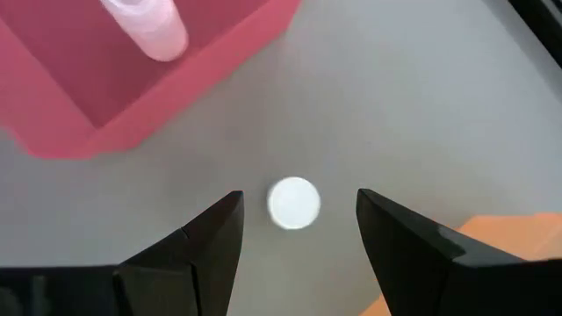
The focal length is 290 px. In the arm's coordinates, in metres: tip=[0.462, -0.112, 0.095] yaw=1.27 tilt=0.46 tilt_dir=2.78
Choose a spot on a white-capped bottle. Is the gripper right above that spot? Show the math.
White-capped bottle: at (294, 204)
Where the gripper would land: (290, 194)
Gap right in the picture ≈ 0.003 m
Gap up in the picture ≈ -0.006 m
Picture right, in the arm's axes = (cos(yaw), sin(yaw)) = (cos(1.27), sin(1.27)) = (0.296, 0.955)
Picture up, in the arm's axes = (-sin(yaw), cos(yaw)) = (-0.955, 0.296)
Move = gap right · picture right + gap up · picture up = 0.003 · (0.296, 0.955) + (-0.006) · (-0.955, 0.296) = (0.007, 0.001) m
Target = tip + move = (0.462, -0.112) + (0.007, 0.001) = (0.469, -0.111) m
Distance to move = √(0.007² + 0.001²) = 0.007 m
Lined up (within 0.02 m)? 0.007 < 0.02, so yes
